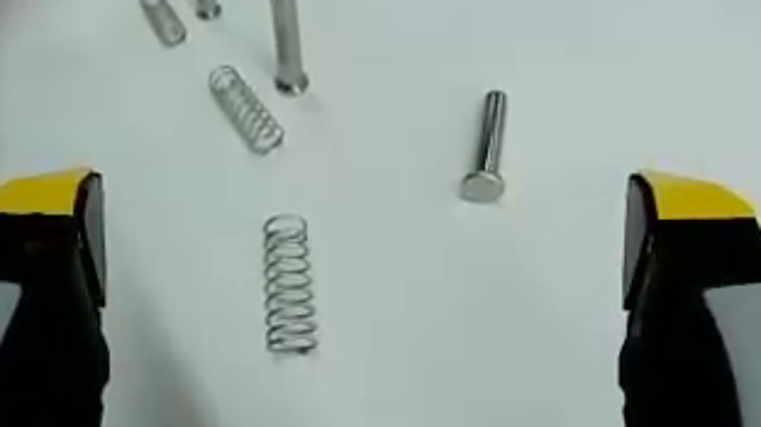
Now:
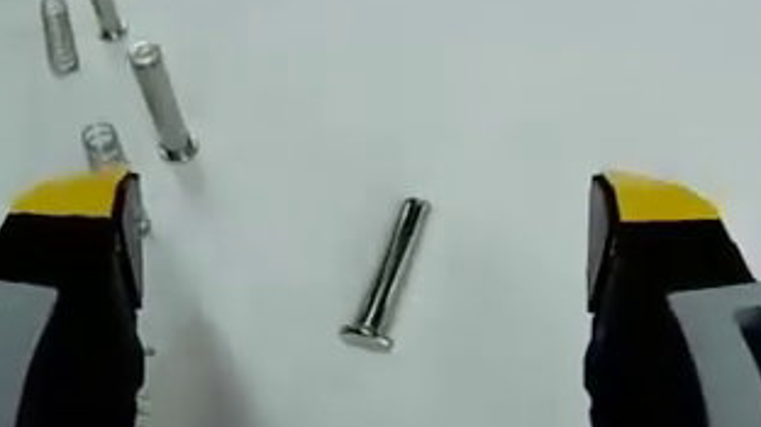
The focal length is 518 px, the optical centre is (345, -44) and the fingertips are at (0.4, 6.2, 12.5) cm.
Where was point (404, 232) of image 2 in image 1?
[493, 113]
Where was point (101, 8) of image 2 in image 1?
out of view
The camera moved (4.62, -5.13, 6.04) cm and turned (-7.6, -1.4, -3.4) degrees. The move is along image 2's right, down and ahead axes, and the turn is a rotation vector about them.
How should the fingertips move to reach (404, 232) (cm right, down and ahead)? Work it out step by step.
Same point in image 1: (493, 113)
Lens distortion: too large to triangulate
Depth ~ 16.1 cm
Right of the camera ~ 2.1 cm
Down from the camera ~ 9.6 cm
Offset = (right, down, depth) - fingertips = (2.1, 9.6, 16.1) - (0.4, 6.2, 12.5) = (1.7, 3.4, 3.6) cm
Would closing now pinch that exact spot? no
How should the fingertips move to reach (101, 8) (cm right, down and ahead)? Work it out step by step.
Same point in image 1: out of view, so can't triangulate
Depth ~ 24.2 cm
Right of the camera ~ -12.5 cm
Down from the camera ~ 2.6 cm
Offset = (right, down, depth) - fingertips = (-12.5, 2.6, 24.2) - (0.4, 6.2, 12.5) = (-12.9, -3.6, 11.7) cm
Would closing now pinch that exact spot? no
